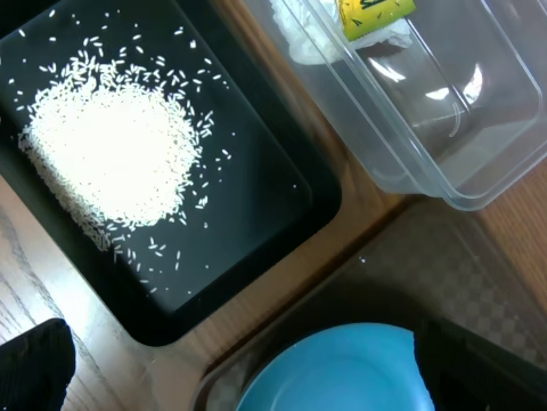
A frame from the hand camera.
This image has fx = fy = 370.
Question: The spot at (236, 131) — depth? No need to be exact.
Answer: 30 centimeters

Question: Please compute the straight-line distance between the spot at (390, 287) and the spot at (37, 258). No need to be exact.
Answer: 29 centimeters

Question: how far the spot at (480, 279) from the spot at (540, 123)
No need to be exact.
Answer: 14 centimeters

